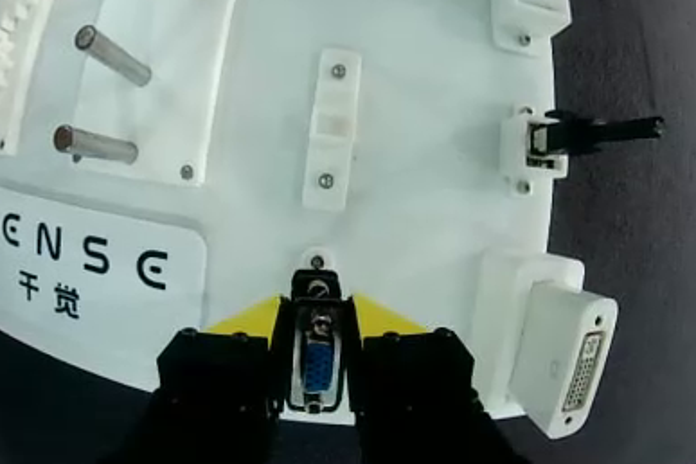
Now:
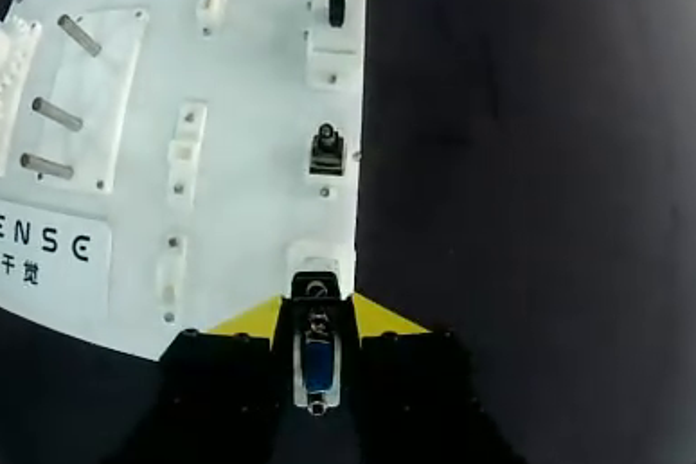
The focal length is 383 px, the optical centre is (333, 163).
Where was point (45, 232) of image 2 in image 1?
[88, 243]
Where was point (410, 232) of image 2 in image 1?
[591, 234]
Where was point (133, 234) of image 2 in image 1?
[244, 249]
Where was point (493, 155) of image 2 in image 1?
[656, 148]
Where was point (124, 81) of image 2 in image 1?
[222, 13]
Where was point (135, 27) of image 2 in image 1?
out of view
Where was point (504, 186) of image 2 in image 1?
[662, 182]
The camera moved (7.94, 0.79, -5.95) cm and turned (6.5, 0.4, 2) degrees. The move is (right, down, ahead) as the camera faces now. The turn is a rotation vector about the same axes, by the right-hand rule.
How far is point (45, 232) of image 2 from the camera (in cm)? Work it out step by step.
In image 1: (88, 243)
Lens distortion: too large to triangulate
Depth by eye ≈ 18.4 cm
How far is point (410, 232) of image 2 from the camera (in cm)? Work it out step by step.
In image 1: (591, 234)
Lens distortion: too large to triangulate
Depth by eye ≈ 20.3 cm
